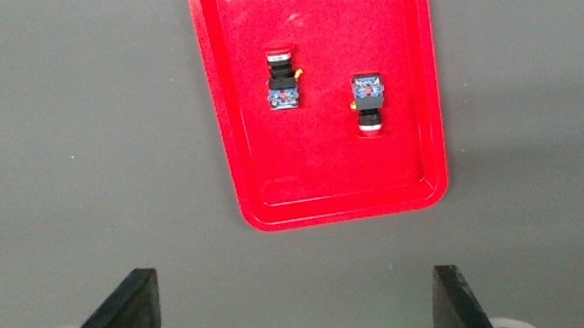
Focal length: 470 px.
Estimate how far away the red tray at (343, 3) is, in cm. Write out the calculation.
True size ≈ 26.6 cm
Edge pixels: (214, 104), (435, 65)
Apparent size = √((435 − 214)² + (104 − 65)²) = 224 px
Depth = focal length × true size ÷ apparent size = 470 × 26.6 ÷ 224 = 55.8 cm
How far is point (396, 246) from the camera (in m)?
0.638
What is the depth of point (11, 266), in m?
0.648
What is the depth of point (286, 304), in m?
0.664
